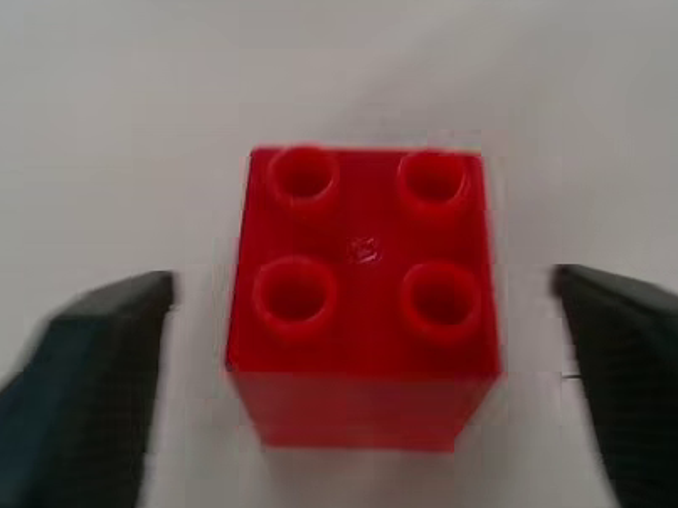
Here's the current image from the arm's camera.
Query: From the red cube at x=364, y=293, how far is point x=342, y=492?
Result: About 40 mm.
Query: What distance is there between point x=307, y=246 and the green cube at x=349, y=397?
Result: This photo doesn't show any green cube.
